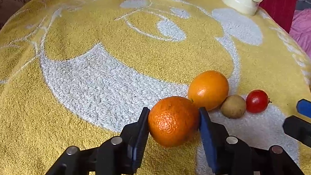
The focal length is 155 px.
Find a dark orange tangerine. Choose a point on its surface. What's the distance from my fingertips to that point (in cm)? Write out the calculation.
Where the fingertips would meet: pixel (173, 111), depth ≈ 13.1 cm
Dark orange tangerine: pixel (173, 124), depth ≈ 9.5 cm
Ahead = object depth - fingertip depth = 9.5 - 13.1 = -3.6 cm
Right of the fingertips ≈ 0.0 cm
Down from the fingertips ≈ -0.1 cm
Total distance = sqrt(ahead^2 + right^2 + down^2) = sqrt((-3.6)^2 + 0.0^2 + (-0.1)^2) = 3.6 cm
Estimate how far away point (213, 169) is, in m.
0.066
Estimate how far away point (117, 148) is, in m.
0.071
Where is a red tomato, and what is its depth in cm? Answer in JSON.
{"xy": [257, 101], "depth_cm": 15.1}
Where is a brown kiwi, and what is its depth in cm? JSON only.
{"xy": [233, 106], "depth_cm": 14.3}
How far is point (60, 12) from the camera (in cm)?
21.3
